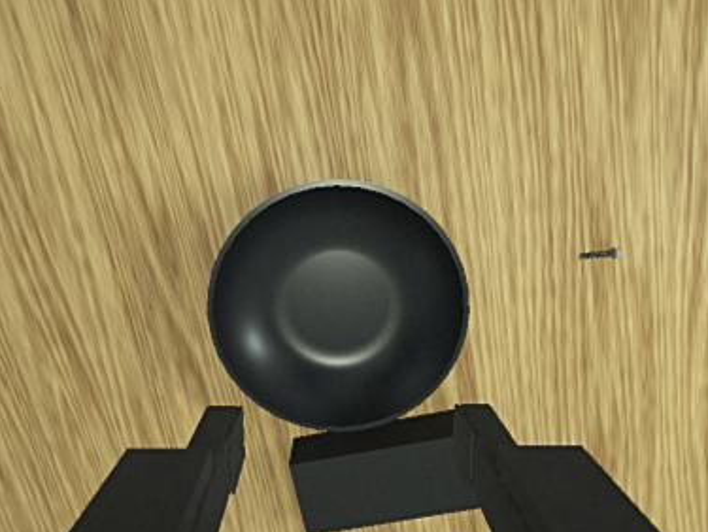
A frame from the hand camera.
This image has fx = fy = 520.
The distance separating the bowl near (338,304) and the block near (378,474) is roughly 10.0 cm.
From the lens, the block near (378,474) is about 29.1 cm away.
From the lens, point (244,178) is about 28.8 cm away.
Of the two, point (295,525) and point (97,78), the one nearest the camera is point (97,78).
The estimated distance from point (259,359) to the bolt near (603,253) is 20.3 cm.
Judging by eye, the bowl near (338,304) is 29.9 cm from the camera.
The depth of the bolt near (603,253) is 29.7 cm.
The depth of point (348,65) is 27.9 cm.
